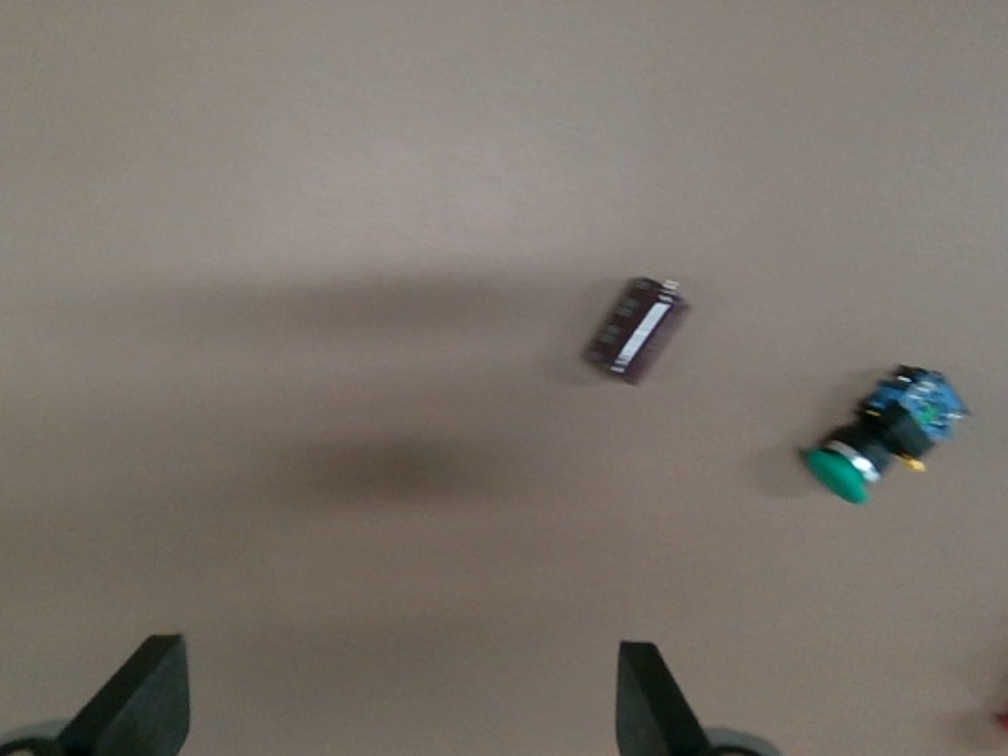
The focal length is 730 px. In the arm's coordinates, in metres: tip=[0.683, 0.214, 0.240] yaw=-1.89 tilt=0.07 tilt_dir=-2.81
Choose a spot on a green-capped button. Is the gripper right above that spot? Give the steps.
Green-capped button: at (878, 445)
Where the gripper would land: (414, 423)
Error right in the picture ≈ 0.251 m
Error up in the picture ≈ -0.014 m
Picture right, in the arm's axes = (cos(yaw), sin(yaw)) = (cos(-1.89), sin(-1.89)) = (-0.314, -0.949)
Picture up, in the arm's axes = (-sin(yaw), cos(yaw)) = (0.949, -0.314)
Move = error right × picture right + error up × picture up = 0.251 × (-0.314, -0.949) + (-0.014) × (0.949, -0.314) = (-0.092, -0.234) m
Goal = tip + move = (0.683, 0.214) + (-0.092, -0.234) = (0.591, -0.020) m
Distance to move = √((-0.092)² + (-0.234)²) = 0.251 m
Lined up (within 0.02 m)? 0.251 ≥ 0.02, so no
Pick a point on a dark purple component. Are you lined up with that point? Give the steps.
Dark purple component: at (636, 329)
Where the gripper would land: (414, 423)
Error right in the picture ≈ 0.115 m
Error up in the picture ≈ 0.052 m
Picture right, in the arm's axes = (cos(yaw), sin(yaw)) = (cos(-1.89), sin(-1.89)) = (-0.314, -0.949)
Picture up, in the arm's axes = (-sin(yaw), cos(yaw)) = (0.949, -0.314)
Move = error right × picture right + error up × picture up = 0.115 × (-0.314, -0.949) + 0.052 × (0.949, -0.314) = (0.013, -0.125) m
Goal = tip + move = (0.683, 0.214) + (0.013, -0.125) = (0.696, 0.089) m
Distance to move = √(0.013² + (-0.125)²) = 0.126 m
Lined up (within 0.02 m)? 0.126 ≥ 0.02, so no
